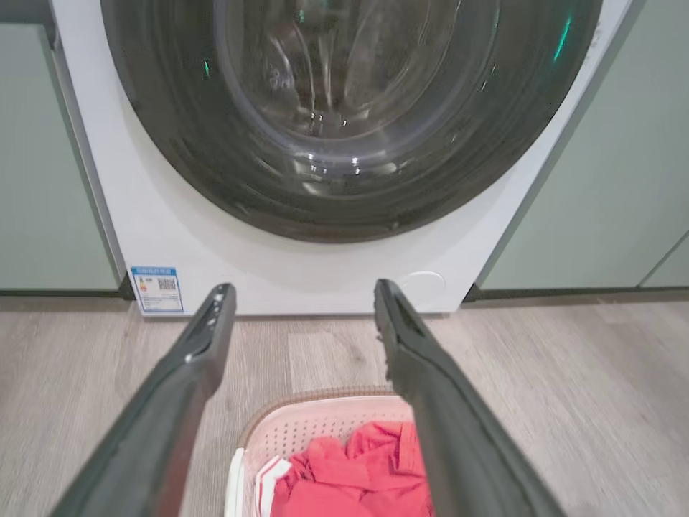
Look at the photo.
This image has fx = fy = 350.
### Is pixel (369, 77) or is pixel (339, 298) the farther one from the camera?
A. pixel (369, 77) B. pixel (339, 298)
B.

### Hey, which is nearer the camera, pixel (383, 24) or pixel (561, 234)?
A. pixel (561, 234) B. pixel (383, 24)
B.

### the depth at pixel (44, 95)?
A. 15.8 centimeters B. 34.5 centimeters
B.

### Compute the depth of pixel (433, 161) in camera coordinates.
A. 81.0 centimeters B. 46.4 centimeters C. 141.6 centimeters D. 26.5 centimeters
B.

